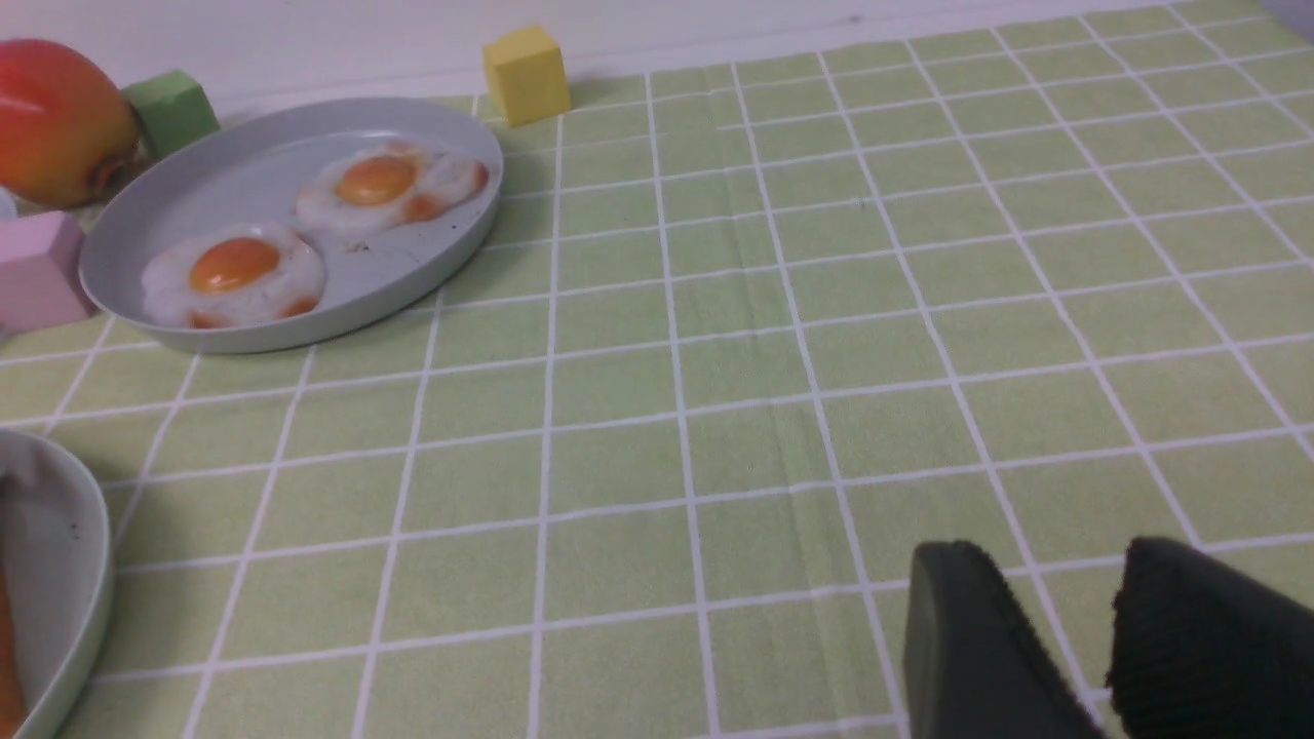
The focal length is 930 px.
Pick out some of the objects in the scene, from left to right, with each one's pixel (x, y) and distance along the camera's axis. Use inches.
- orange sausage: [12, 703]; 10.1 in
- pink block: [40, 286]; 15.3 in
- gray plate: [55, 536]; 12.1 in
- red yellow apple: [67, 129]; 17.1 in
- green block: [172, 109]; 19.0 in
- fried egg: [243, 274]; 15.8 in
- gray plate: [254, 170]; 18.7 in
- fried egg: [393, 183]; 17.4 in
- yellow cube: [525, 68]; 18.6 in

